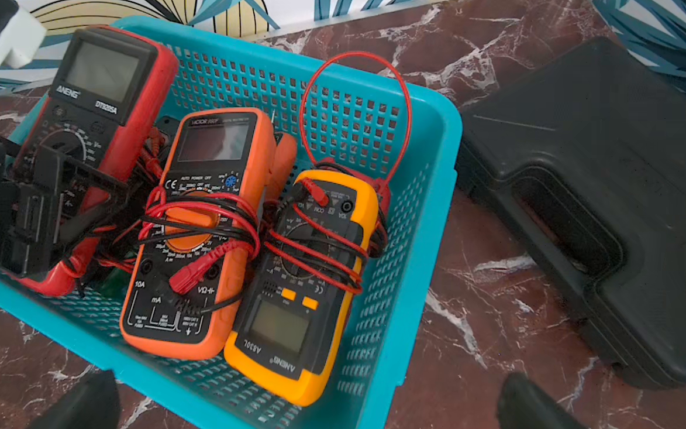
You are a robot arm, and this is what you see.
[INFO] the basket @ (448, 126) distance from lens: 306 millimeters
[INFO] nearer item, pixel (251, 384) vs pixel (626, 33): pixel (251, 384)
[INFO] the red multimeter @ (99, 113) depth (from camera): 272 millimeters
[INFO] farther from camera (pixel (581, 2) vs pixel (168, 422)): pixel (581, 2)
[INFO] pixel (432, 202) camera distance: 282 millimeters
